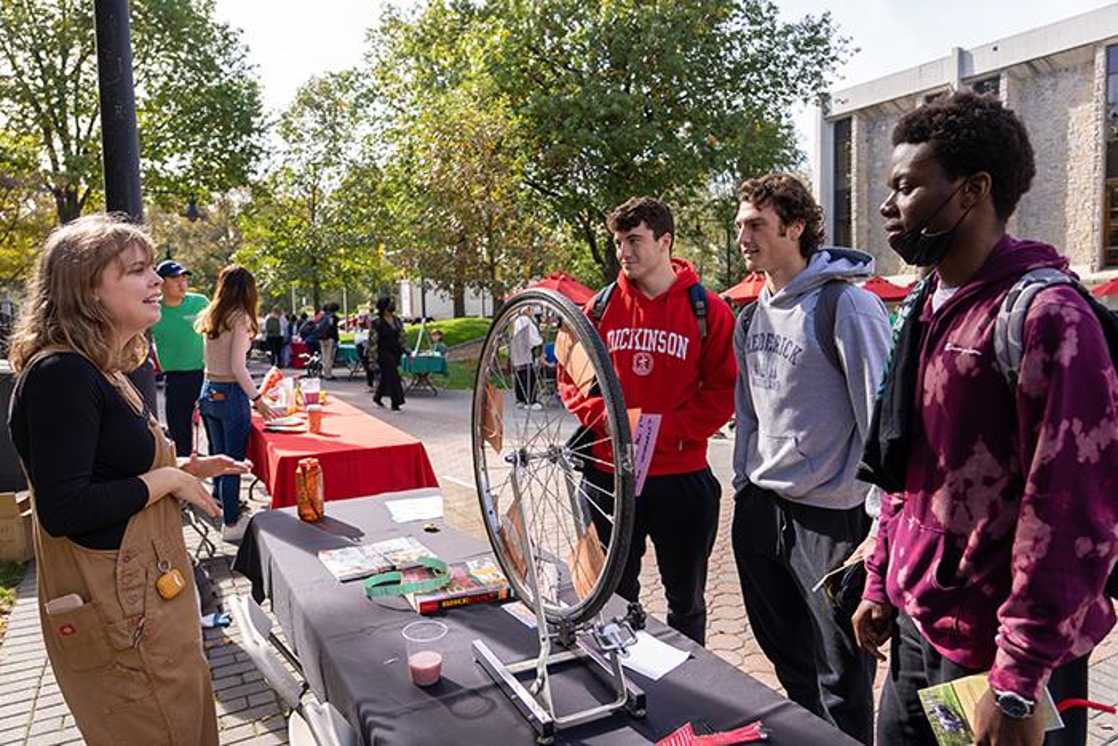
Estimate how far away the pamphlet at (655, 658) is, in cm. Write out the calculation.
Opposite edges: (635, 633), (688, 659)
Physical span ≈ 15.1 cm
Span in pixels = sqrt((688 - 635)^2 + (659 - 633)^2) = 59 px
Focal length ≈ 750 px
Depth = focal length * physical span / span in pixels = 750 * 15.1 / 59 = 191.9 cm
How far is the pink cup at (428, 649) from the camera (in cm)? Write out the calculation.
Opposite edges: (427, 618), (417, 686)
Physical span ≈ 17.9 cm
Span in pixels = sqrt((427 - 417)^2 + (686 - 618)^2) = 69 px
Depth = focal length * physical span / span in pixels = 750 * 17.9 / 69 = 194.6 cm
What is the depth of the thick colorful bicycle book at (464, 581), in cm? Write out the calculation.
Opposite edges: (405, 598), (507, 581)
Physical span ≈ 32.7 cm
Span in pixels = sqrt((507 - 405)^2 + (598 - 581)^2) = 103 px
Depth = focal length * physical span / span in pixels = 750 * 32.7 / 103 = 238.1 cm
